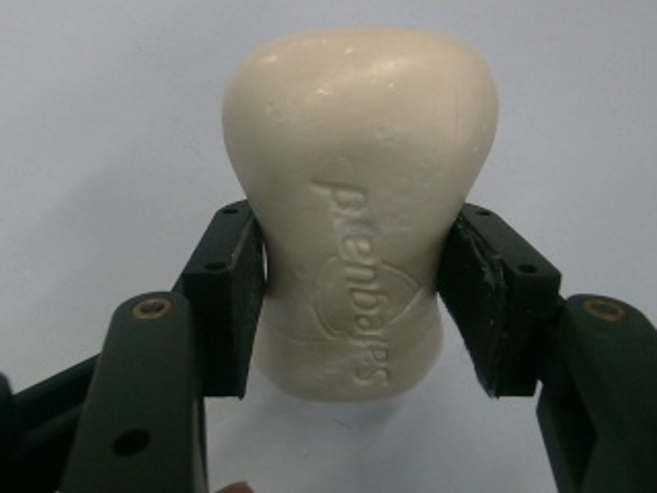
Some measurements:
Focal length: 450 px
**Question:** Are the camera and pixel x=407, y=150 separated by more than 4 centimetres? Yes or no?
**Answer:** Yes

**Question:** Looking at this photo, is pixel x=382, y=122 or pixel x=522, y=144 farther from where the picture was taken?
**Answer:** Pixel x=522, y=144

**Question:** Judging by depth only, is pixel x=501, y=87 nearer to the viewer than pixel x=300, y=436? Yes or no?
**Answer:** No

